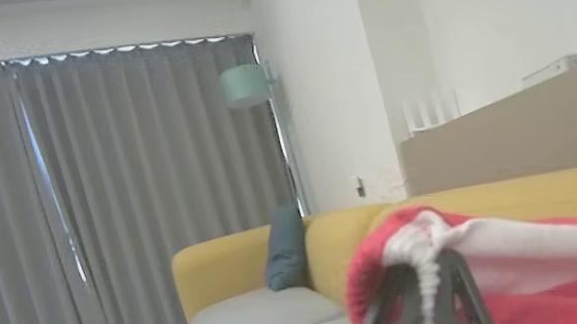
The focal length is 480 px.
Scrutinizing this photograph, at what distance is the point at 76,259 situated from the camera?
348.1 centimetres

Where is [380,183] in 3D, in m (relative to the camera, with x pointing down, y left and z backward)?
(0.092, -0.402, -2.112)

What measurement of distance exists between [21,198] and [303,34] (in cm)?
209.3

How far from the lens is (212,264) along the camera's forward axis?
2.687m

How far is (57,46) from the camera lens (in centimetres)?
362.3

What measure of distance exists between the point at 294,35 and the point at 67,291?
218.9 cm

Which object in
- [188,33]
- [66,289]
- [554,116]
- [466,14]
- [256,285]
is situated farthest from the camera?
[188,33]

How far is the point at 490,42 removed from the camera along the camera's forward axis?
5.195ft

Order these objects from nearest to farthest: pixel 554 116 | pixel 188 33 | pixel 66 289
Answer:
1. pixel 554 116
2. pixel 66 289
3. pixel 188 33

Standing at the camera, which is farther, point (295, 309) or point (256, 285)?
point (256, 285)

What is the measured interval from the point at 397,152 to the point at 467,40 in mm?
496

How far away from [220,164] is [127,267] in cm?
93.8

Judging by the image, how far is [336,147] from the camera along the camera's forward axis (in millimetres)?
2602

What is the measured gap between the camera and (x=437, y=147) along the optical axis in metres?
1.557

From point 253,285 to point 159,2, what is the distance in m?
2.194

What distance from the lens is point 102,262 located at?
3.508 metres

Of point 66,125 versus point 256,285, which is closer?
point 256,285

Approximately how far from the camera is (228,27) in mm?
3869

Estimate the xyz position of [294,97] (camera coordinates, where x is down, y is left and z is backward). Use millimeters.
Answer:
(-408, -53, -3205)

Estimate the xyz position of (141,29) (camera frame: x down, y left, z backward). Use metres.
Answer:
(-0.885, 0.956, -3.745)

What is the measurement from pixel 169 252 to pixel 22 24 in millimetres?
1682

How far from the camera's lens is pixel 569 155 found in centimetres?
97.2

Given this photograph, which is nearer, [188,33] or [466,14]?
[466,14]
